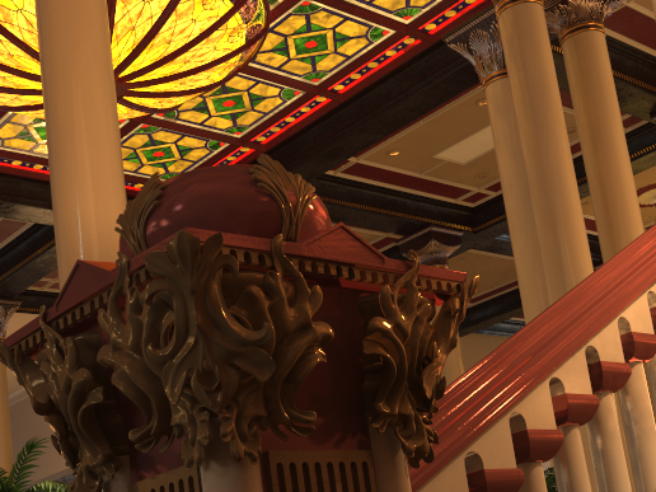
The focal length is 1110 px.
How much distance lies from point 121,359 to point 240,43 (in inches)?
341

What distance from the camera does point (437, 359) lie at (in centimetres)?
146

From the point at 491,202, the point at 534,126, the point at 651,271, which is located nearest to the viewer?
the point at 651,271

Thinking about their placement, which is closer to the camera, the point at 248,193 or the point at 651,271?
the point at 248,193

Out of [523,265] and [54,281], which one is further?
[54,281]

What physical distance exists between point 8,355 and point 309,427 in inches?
17.9

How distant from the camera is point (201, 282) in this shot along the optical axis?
4.04 ft

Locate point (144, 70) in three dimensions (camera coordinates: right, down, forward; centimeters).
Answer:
(-151, -141, 932)

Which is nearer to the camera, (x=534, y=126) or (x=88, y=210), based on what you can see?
(x=88, y=210)

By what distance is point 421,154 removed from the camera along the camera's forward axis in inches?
519

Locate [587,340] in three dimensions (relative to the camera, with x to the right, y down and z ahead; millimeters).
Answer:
(483, 174, 2026)

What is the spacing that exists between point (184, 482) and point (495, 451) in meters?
0.63

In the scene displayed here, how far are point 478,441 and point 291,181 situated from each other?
0.56 metres

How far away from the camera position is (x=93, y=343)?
1.41 m

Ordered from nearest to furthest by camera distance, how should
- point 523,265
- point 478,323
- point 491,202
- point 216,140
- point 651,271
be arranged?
point 651,271 < point 523,265 < point 216,140 < point 491,202 < point 478,323

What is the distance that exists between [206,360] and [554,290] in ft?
22.7

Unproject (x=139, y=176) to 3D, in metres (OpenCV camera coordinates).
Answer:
(-2.11, -0.76, 12.58)

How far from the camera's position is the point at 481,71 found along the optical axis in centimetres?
986

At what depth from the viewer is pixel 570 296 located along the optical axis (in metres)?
2.13

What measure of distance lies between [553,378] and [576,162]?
12400 mm

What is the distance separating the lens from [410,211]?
14.4 m

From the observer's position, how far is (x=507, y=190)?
9454 mm

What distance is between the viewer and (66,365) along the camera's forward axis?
4.54 ft
